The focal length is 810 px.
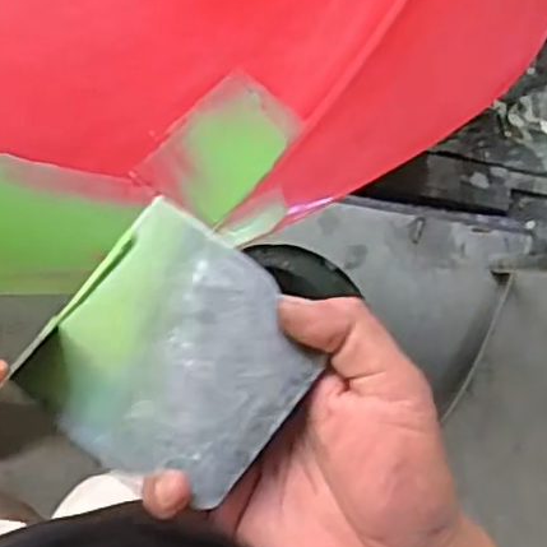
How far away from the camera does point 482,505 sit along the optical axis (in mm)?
1450

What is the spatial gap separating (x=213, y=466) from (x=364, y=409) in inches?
2.49

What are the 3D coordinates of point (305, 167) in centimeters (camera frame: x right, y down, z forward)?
(2.3, -7.9, 61.2)

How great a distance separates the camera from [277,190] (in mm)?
605

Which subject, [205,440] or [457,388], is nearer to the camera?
[205,440]

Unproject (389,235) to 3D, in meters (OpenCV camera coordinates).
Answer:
(0.197, -0.065, 1.418)

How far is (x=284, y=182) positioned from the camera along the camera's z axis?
0.605 meters

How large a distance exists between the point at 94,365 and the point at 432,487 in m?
0.143

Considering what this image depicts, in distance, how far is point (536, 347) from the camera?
1.455 meters

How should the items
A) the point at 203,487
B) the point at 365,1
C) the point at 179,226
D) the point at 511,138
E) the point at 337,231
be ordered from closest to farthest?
the point at 203,487, the point at 179,226, the point at 365,1, the point at 511,138, the point at 337,231

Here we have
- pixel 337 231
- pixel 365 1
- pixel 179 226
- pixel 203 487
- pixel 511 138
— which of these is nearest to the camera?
pixel 203 487

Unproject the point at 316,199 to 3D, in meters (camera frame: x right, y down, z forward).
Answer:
(0.032, -0.056, 0.626)

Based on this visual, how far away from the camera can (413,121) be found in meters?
0.643

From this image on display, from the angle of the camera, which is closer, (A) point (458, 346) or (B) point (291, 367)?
(B) point (291, 367)

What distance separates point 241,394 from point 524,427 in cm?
124.0

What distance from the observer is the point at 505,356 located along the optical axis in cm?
145.4

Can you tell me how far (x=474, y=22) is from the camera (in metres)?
0.624

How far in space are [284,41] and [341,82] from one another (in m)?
0.051

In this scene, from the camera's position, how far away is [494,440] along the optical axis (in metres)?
1.455

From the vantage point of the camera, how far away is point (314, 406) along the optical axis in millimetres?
341

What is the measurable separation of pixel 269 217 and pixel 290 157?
0.047m

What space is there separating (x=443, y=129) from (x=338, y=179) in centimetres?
9.5

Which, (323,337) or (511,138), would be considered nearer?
(323,337)
